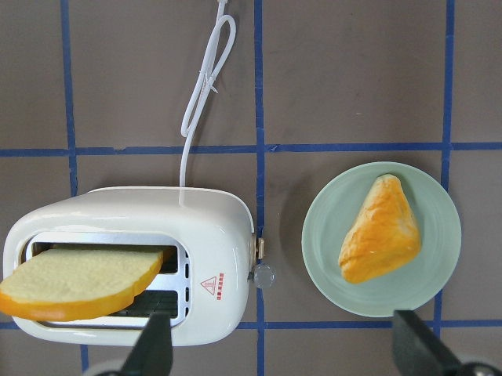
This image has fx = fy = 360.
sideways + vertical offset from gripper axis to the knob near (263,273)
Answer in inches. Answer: left 0.1; down 1.6
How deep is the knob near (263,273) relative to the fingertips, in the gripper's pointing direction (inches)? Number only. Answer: 7.2
